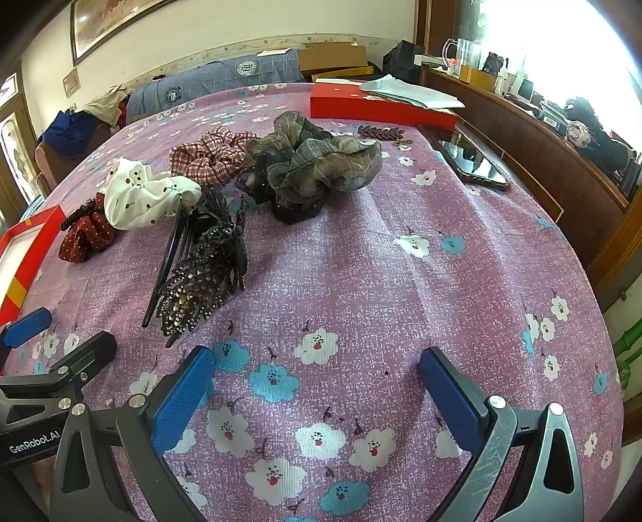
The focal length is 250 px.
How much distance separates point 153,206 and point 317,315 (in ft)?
0.409

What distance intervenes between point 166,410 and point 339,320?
0.292 ft

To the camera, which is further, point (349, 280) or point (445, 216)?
point (445, 216)

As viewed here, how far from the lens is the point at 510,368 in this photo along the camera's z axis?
3.71 inches

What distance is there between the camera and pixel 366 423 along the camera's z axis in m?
0.092

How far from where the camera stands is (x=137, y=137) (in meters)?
0.362

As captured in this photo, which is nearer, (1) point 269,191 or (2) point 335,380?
(2) point 335,380

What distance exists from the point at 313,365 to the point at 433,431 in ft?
0.215

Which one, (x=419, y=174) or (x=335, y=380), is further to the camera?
(x=419, y=174)

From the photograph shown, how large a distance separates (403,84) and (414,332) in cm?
50.7

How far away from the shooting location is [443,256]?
14.7 centimetres

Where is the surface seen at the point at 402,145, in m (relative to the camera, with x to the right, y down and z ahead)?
(0.102, -0.157, 0.254)

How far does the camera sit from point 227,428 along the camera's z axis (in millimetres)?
90

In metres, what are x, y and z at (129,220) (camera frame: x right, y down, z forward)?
(-0.127, -0.038, 0.129)

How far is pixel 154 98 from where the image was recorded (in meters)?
1.122

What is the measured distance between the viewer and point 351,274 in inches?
5.47

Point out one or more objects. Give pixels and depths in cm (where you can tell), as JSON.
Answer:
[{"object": "red plaid scrunchie", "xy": [207, 155], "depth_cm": 17.4}, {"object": "small brown clip", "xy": [381, 133], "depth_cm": 26.2}, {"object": "dark red dotted scrunchie", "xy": [86, 237]}, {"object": "phone", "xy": [468, 159], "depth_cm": 23.6}, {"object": "grey gauze scrunchie", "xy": [309, 165], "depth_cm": 13.1}, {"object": "closed red box", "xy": [381, 107], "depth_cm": 28.9}]

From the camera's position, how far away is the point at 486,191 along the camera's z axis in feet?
0.666
